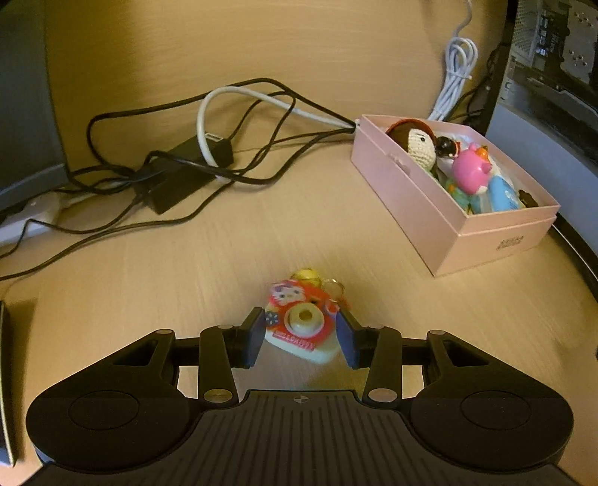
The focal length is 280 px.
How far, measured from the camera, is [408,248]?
252 millimetres

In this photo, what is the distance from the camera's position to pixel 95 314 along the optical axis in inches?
7.03

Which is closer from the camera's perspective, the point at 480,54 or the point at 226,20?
the point at 226,20

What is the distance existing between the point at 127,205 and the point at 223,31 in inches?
8.71

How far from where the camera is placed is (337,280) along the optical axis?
0.215 m

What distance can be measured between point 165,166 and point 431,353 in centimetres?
27.7

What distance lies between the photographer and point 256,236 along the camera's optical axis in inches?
9.83

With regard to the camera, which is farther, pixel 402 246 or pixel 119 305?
pixel 402 246

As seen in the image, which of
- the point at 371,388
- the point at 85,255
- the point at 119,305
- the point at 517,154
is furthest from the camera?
the point at 517,154

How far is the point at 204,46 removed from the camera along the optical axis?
0.238 metres

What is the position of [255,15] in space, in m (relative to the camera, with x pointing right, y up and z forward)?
(-0.049, 0.258, 0.231)

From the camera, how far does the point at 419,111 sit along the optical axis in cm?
40.1

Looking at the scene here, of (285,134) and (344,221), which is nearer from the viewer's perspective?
(344,221)

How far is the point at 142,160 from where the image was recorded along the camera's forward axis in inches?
11.88

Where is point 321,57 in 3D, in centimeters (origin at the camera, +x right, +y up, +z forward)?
(2.7, 23.9, 29.5)

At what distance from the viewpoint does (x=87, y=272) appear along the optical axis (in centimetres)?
20.5

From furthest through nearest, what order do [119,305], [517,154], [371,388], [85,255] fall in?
[517,154] → [85,255] → [119,305] → [371,388]

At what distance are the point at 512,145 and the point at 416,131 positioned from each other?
0.191 m

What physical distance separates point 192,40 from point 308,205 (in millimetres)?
227

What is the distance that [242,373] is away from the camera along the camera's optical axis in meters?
0.165

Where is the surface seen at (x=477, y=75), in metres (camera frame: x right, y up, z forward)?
(0.313, 0.305, 0.353)

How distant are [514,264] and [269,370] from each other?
27.4 cm

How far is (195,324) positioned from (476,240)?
9.03 inches
